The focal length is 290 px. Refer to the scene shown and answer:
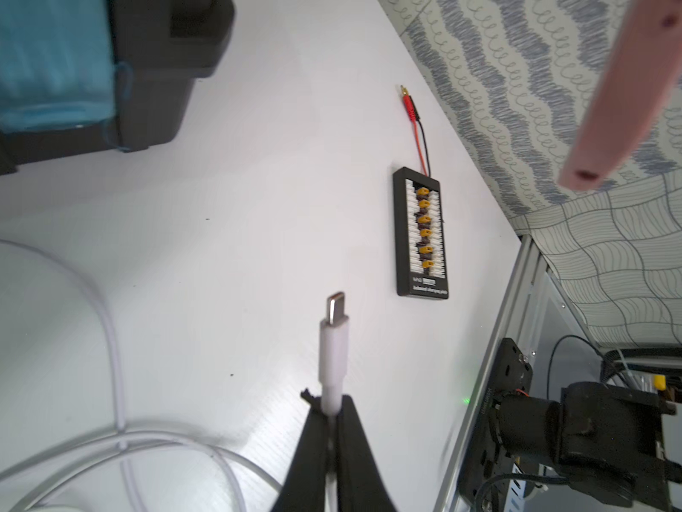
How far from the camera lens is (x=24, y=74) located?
9.7cm

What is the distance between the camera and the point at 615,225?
430 mm

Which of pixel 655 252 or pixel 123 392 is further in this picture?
pixel 655 252

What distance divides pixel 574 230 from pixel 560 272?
8.9cm

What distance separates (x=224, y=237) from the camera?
215 mm

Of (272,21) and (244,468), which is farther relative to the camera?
(272,21)

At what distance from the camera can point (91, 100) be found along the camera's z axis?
0.121 metres

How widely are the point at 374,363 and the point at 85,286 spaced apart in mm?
225

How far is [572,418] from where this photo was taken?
0.270 metres

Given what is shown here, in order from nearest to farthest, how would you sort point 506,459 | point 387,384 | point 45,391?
point 45,391 → point 387,384 → point 506,459

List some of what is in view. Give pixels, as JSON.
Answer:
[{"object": "white charging cable", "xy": [333, 345]}]

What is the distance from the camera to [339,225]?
281 millimetres

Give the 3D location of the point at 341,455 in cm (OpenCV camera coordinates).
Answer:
(0.0, 4.6, 7.1)

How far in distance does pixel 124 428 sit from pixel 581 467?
0.357 metres

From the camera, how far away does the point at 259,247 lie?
22.8cm

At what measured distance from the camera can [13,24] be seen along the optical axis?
3.31 inches

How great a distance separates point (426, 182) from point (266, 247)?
8.34 inches

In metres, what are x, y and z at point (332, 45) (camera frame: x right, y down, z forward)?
(-0.011, -0.228, 0.327)
